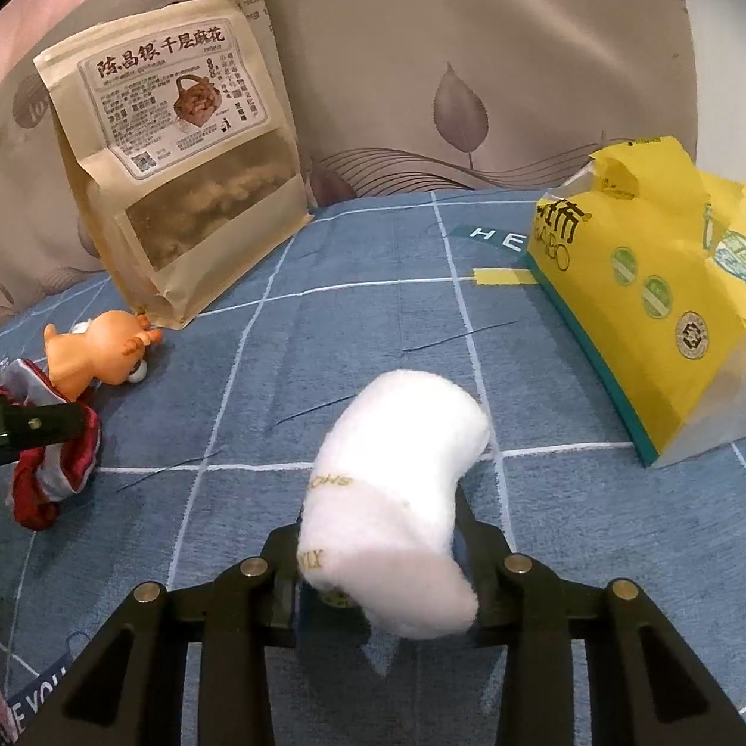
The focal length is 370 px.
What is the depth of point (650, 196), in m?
0.11
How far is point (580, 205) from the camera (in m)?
0.14
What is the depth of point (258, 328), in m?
0.20
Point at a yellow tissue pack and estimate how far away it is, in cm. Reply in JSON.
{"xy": [683, 295], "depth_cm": 8.6}
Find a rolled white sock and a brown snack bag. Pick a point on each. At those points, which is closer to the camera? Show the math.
Rolled white sock: pixel (397, 486), depth ≈ 8.7 cm
Brown snack bag: pixel (177, 158), depth ≈ 17.4 cm
Comparison: 8.7 < 17.4
Answer: rolled white sock
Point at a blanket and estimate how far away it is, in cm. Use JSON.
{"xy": [385, 331], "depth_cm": 18.5}
